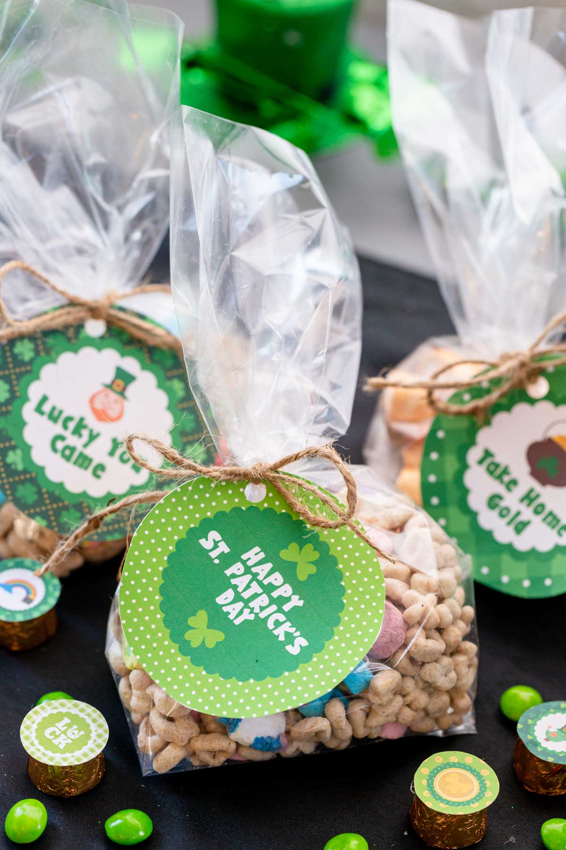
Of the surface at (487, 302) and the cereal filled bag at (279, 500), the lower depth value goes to the cereal filled bag at (279, 500).
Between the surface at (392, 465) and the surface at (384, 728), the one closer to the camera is the surface at (384, 728).
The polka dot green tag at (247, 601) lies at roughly 15 inches from the camera.
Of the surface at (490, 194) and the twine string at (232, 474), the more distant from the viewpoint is the surface at (490, 194).
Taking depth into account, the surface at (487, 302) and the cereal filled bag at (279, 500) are 5 inches apart.
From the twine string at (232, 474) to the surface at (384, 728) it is 3 inches.
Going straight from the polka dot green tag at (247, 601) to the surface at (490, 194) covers 7 inches.
